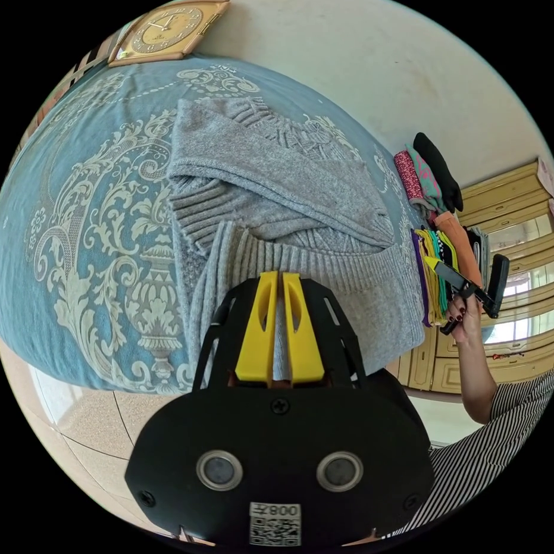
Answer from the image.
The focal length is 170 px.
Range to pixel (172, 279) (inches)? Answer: The depth is 6.7 inches.
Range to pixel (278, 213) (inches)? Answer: The depth is 8.8 inches.
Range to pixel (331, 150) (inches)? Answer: The depth is 14.7 inches.
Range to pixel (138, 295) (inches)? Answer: The depth is 5.8 inches.
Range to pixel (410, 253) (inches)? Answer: The depth is 21.4 inches.
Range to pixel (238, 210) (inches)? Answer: The depth is 7.9 inches.
